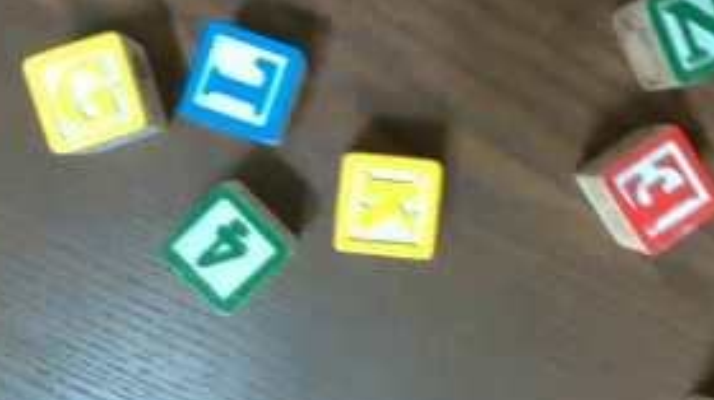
(1) If this photo were mirrored by mistake, on which side of the green-lettered block at pixel (x=228, y=250) would the yellow block at pixel (x=386, y=225) appear, right or left?
Solution: left
(2) Suppose the green-lettered block at pixel (x=228, y=250) gets bumped rightward in the photo. Does that move it toward the centre?
Solution: yes
